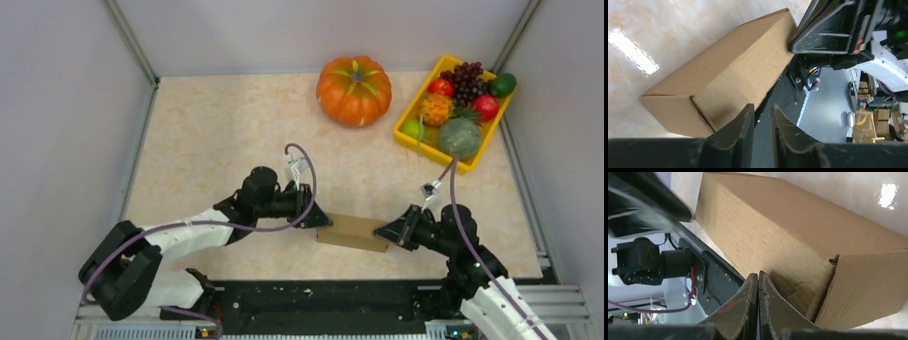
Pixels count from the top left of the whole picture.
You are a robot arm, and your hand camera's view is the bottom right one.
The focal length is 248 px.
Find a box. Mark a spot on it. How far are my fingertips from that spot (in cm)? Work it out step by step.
Where the fingertips would meet: pixel (759, 276), depth ≈ 14.9 cm
Box: pixel (803, 232), depth ≈ 13.3 cm
Forward = object depth − fingertip depth = 13.3 − 14.9 = -1.6 cm
Right of the fingertips ≈ 2.4 cm
Down from the fingertips ≈ -2.6 cm
Distance = √(forward² + right² + down²) = √((-1.6)² + 2.4² + (-2.6)²) = 3.9 cm
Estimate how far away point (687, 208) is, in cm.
22.3
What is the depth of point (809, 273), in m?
0.12
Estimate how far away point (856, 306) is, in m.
0.14
